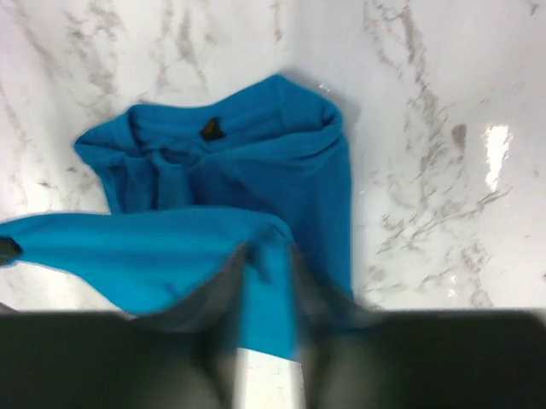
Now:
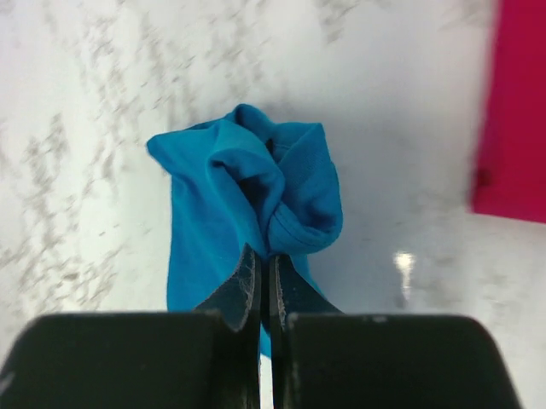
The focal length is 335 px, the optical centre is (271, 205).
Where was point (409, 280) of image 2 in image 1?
out of view
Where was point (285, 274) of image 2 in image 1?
on the gripper
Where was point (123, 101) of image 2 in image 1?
out of view
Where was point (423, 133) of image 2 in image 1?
out of view
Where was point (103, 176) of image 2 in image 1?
[180, 57]
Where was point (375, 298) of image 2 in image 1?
out of view
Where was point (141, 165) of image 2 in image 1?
[236, 28]
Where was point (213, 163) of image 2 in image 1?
moved
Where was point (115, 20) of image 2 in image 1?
out of view
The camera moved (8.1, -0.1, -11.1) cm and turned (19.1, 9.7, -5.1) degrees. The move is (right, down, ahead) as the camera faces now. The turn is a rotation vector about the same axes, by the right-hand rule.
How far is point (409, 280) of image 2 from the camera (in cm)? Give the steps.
Match in image 1: out of view, so can't triangulate
Depth by eye ≈ 26.9 cm
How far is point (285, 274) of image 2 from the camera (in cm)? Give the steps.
Match in image 1: it moves with the camera, so can't triangulate
Depth by eye ≈ 10.4 cm
